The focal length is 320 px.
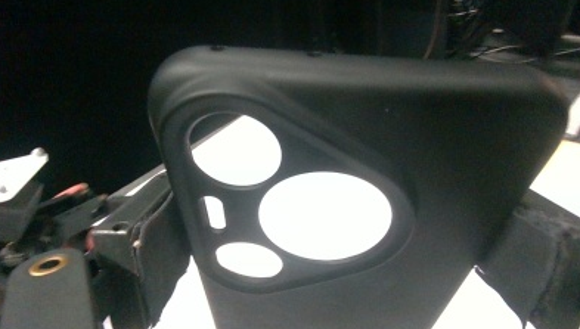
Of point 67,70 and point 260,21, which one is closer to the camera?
point 67,70

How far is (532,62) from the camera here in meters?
1.568

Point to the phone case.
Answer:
(351, 204)

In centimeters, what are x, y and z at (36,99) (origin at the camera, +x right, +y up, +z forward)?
(-59.1, 15.1, 75.0)

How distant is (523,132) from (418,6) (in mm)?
1460

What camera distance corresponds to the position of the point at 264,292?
87mm

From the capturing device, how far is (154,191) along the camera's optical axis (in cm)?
8.0

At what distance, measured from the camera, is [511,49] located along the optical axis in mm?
1699

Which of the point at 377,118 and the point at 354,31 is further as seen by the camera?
the point at 354,31

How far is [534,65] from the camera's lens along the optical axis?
1557 mm

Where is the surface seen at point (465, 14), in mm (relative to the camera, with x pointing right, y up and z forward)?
(828, 710, 1493)

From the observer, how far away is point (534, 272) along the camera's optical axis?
0.218ft

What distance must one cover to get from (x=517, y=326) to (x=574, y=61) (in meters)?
1.862

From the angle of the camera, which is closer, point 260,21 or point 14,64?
point 14,64

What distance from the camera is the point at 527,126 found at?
5.8cm

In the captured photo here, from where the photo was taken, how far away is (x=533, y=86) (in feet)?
0.183

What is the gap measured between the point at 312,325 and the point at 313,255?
1.17 inches

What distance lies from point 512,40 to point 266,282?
81.92 inches
